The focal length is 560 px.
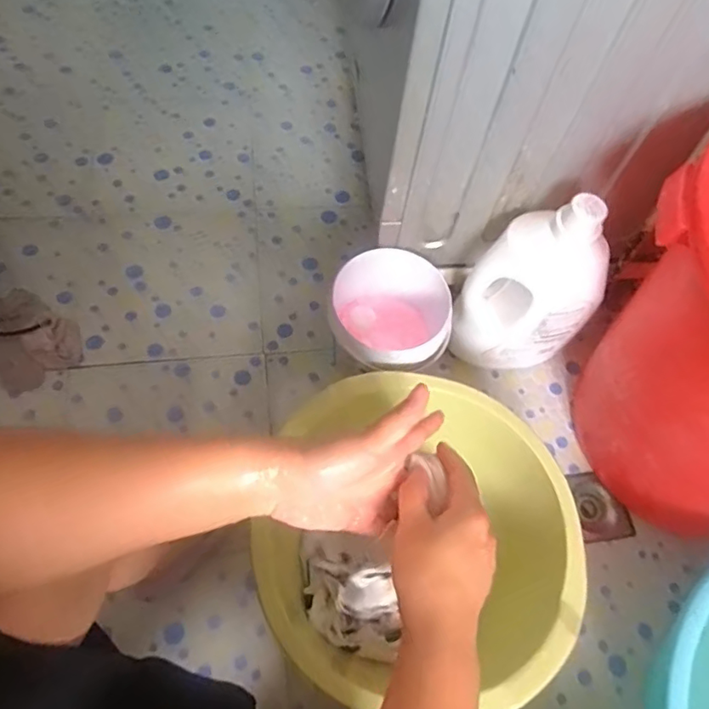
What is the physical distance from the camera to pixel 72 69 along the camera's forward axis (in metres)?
1.261

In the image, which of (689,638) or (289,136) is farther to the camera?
(289,136)

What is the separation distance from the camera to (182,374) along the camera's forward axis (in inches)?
35.50

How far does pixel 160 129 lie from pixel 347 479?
1.007m

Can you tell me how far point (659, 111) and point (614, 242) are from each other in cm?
25.1

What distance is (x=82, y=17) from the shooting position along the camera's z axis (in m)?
1.324

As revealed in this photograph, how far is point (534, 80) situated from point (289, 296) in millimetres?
523

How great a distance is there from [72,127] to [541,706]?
4.208 feet

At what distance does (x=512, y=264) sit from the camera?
2.537ft

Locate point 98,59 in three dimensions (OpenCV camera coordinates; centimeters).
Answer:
(-56.4, -65.0, 124.6)

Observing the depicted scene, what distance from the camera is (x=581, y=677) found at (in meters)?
0.758

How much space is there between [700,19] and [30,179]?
107.9cm

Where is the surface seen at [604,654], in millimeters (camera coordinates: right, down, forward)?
(342, 409, 772)

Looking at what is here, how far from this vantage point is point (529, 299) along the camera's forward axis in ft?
2.591

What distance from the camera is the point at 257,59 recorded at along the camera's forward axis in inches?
49.39

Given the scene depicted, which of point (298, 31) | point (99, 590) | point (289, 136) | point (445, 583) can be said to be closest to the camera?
point (445, 583)

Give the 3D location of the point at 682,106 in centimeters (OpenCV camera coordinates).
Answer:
(38.4, -29.1, 64.8)

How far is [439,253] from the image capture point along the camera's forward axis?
0.867 m

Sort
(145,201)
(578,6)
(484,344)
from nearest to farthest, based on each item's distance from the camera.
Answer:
(578,6) < (484,344) < (145,201)

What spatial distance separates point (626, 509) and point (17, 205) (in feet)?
3.821

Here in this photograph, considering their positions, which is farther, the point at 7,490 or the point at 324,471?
the point at 324,471

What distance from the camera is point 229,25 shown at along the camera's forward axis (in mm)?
1336

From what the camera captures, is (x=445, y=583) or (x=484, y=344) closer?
(x=445, y=583)
